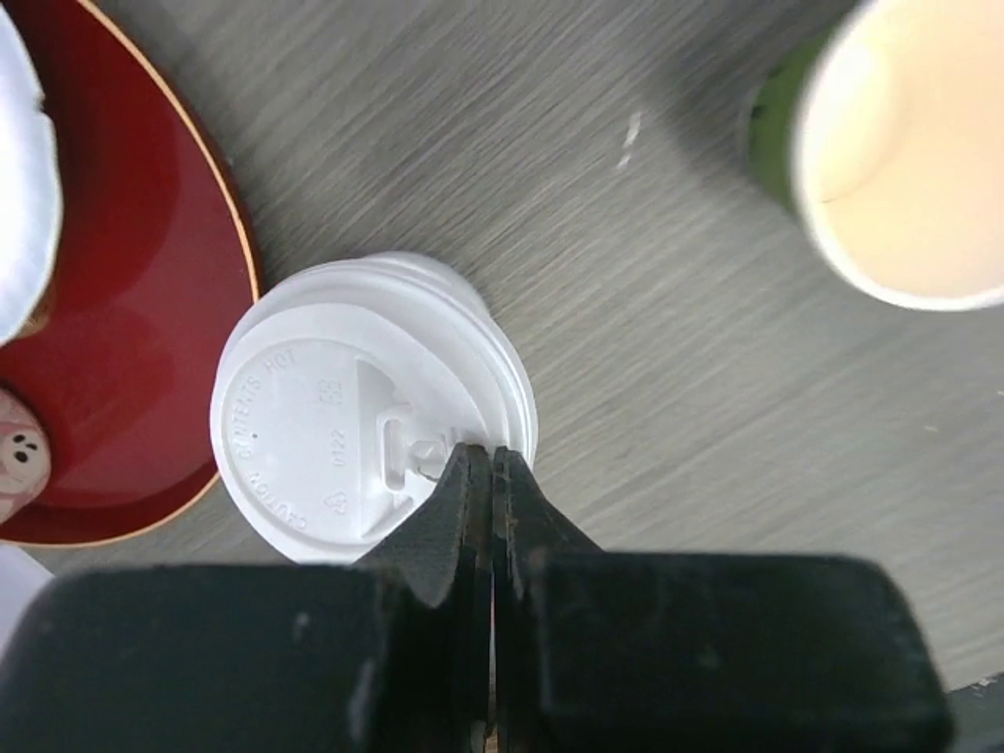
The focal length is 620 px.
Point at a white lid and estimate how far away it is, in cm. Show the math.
Position in the image: (347, 399)
Edge pixels: (221, 475), (492, 323)
Size in the image = sqrt((492 - 221)**2 + (475 - 323)**2) = 311 px
Actual size ~ 8.4 cm
Depth = focal length * actual size / size in the image = 620 * 8.4 / 311 = 16.7 cm
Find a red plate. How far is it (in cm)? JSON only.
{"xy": [154, 278], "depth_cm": 29.7}
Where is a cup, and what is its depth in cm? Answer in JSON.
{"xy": [876, 141], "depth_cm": 24.5}
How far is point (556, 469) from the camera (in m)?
0.324
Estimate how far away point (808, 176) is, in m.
0.152
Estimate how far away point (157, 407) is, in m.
0.327
